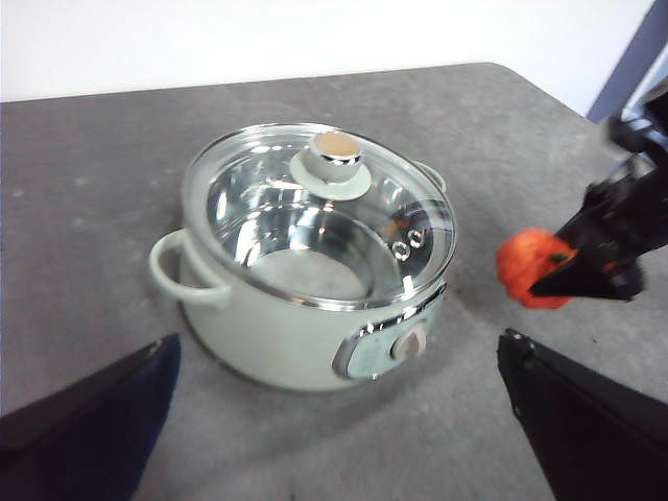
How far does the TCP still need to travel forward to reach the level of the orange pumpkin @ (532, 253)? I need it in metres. Approx. 0.304 m.
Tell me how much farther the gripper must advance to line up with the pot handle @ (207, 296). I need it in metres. Approx. 0.197 m.
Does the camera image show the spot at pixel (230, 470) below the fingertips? Yes.
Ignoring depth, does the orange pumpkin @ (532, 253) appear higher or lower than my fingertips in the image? Higher.
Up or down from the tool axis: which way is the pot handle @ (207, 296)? Down.
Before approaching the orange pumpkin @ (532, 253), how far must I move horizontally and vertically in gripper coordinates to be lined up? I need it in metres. Right by 0.180 m; down by 0.086 m.
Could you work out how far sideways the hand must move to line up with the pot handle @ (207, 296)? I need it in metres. Left by 0.098 m.
